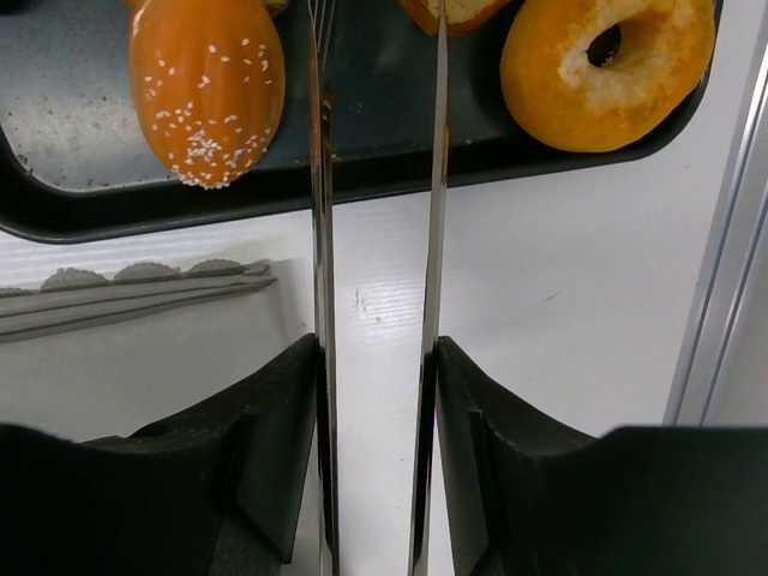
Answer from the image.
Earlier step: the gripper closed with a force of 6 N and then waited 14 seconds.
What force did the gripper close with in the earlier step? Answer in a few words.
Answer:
6 N
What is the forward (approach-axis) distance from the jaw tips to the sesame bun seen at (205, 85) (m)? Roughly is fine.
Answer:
Approximately 0.07 m
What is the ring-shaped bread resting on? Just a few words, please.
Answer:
A dark tray
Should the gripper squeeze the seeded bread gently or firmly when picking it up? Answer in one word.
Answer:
Gently
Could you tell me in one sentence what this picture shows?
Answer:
A gripper with two long, thin fingers reaches over a white surface toward a dark tray holding a sesame-seeded bun, a ring-shaped bread and other items partly out of view.
